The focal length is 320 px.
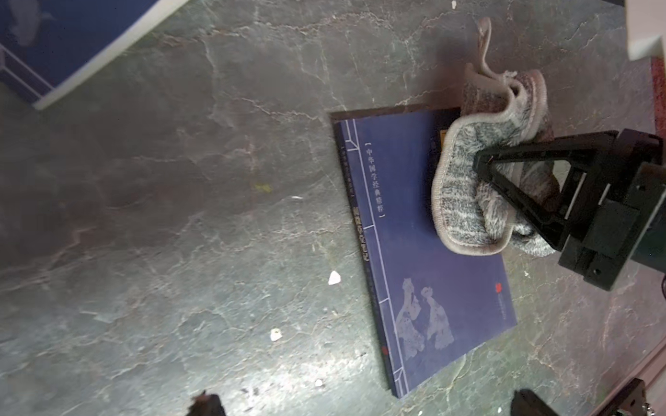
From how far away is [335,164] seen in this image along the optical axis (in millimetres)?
220

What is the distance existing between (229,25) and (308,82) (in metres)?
0.052

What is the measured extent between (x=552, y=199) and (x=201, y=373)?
0.777 feet

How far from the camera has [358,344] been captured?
22.0cm

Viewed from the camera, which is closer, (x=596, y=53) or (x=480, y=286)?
(x=480, y=286)

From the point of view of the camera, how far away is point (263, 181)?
199mm

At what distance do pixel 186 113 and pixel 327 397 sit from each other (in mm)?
181

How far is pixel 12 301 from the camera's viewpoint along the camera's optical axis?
5.94 inches

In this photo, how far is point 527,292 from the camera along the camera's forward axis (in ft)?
1.015

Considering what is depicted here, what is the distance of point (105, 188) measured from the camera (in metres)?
0.167

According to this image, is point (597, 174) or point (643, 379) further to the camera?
point (643, 379)

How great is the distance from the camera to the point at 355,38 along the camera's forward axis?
0.233 metres

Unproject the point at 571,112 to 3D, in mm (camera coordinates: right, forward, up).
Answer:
(284, 360, 106)

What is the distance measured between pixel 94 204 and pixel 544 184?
0.256m

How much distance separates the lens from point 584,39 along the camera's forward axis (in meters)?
0.380

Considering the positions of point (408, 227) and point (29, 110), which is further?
point (408, 227)

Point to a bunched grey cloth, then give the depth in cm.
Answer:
(460, 194), 22.5 cm

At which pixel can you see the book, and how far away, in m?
(430, 264), 0.240 m

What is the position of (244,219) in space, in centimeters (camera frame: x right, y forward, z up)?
(-5.0, 19.3, -0.7)
